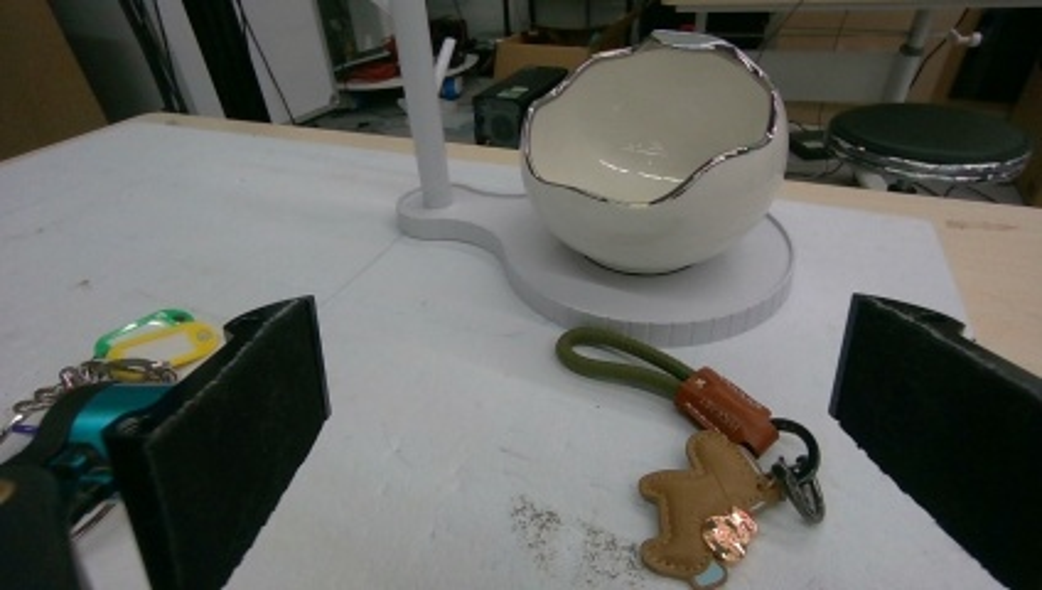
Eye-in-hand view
### Where in the image do you see a keychain, and how far from the camera (in m)?
(x=701, y=453), 0.200 m

### Can you see the bowl? Reply YES or NO.
YES

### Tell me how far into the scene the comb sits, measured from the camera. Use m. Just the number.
No comb in this image

